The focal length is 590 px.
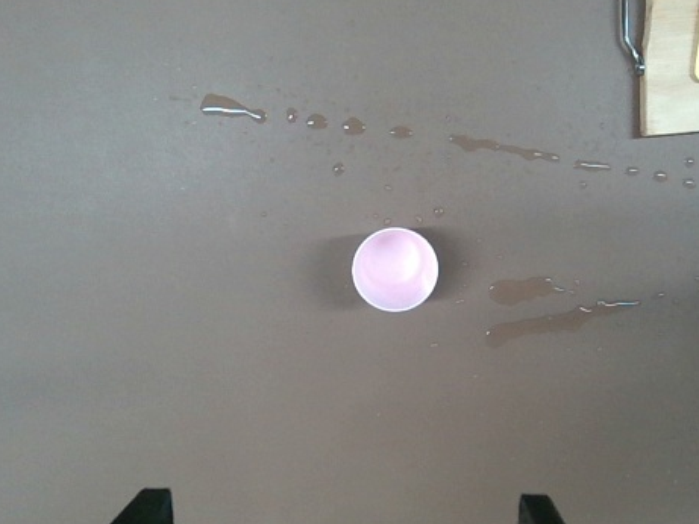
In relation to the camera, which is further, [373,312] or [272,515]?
[272,515]

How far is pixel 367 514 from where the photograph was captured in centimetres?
65.6

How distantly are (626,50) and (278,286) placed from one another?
1.369 ft

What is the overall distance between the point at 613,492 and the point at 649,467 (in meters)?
0.050

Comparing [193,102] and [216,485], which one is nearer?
[193,102]

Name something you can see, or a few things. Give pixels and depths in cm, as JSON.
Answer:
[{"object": "pink cup", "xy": [398, 270], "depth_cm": 58.4}]

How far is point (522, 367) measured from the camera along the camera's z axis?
62.2 cm

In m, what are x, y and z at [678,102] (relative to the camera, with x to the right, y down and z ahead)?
(0.318, -0.155, 0.559)

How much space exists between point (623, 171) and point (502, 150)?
12.6 centimetres

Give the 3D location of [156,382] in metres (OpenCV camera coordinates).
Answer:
(-0.209, 0.132, 0.645)

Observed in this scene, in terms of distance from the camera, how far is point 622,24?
56.3 centimetres

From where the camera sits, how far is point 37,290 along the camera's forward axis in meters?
0.635

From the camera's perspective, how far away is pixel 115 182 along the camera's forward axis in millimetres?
615

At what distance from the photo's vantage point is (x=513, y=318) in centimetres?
61.4

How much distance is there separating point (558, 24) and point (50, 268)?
0.568 meters

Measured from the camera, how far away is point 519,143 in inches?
23.12

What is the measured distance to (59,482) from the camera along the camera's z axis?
668 mm
